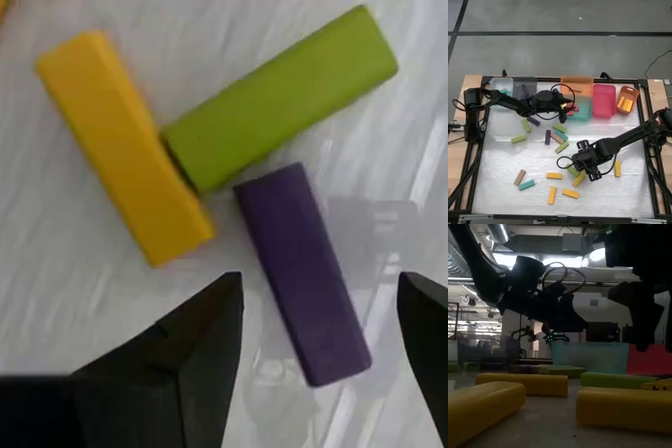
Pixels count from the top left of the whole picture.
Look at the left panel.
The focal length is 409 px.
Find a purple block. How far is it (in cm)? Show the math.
Position in the image: (302, 274)
Edge pixels: (266, 175), (341, 379)
Size in the image = sqrt((341 - 266)^2 + (379 - 175)^2) = 217 px
Actual size: about 7.5 cm
Distance = focal length * actual size / size in the image = 409 * 7.5 / 217 = 14.1 cm
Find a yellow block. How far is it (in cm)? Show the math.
Position in the image: (122, 142)
Edge pixels: (65, 42), (187, 252)
Size in the image = sqrt((187 - 65)^2 + (252 - 42)^2) = 243 px
Actual size: about 7.5 cm
Distance = focal length * actual size / size in the image = 409 * 7.5 / 243 = 12.6 cm
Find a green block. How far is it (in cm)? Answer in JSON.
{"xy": [277, 92], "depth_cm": 12.8}
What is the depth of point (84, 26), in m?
0.139
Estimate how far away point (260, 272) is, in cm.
15.1
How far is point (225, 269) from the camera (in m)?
0.151
